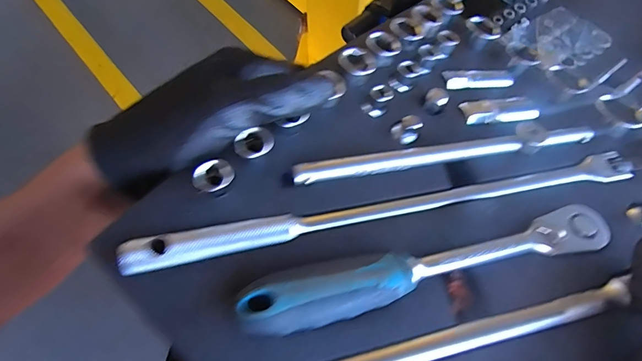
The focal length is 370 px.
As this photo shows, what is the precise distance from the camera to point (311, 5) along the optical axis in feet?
4.85

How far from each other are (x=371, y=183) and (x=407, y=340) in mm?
100

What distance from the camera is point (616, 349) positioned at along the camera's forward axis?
216 millimetres

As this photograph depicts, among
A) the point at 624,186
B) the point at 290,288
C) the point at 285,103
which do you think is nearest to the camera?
the point at 290,288

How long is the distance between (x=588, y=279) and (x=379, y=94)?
0.18 meters

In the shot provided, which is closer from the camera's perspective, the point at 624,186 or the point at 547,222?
the point at 547,222

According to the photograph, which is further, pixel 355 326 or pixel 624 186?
pixel 624 186

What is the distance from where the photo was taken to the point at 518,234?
245mm

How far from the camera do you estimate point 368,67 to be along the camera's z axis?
281 millimetres

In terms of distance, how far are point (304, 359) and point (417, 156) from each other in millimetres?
153

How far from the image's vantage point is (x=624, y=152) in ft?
0.98

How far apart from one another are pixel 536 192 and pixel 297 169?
173 millimetres

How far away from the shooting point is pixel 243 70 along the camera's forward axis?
0.25m

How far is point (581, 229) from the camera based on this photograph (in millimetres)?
250

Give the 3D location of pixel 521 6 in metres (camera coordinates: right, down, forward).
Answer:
(0.310, -0.268, 0.577)

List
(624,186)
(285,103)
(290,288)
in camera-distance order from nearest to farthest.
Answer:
(290,288), (285,103), (624,186)

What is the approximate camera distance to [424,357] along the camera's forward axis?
21.5cm

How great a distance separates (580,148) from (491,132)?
73 mm

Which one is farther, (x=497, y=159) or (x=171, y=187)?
(x=497, y=159)

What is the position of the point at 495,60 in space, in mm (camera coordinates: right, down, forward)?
(170, -118, 365)

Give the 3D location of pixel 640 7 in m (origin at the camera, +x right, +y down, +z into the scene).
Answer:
(0.528, -0.287, 0.618)

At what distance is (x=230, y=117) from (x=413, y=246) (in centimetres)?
13.8

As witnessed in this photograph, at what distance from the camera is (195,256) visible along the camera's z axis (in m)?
0.22
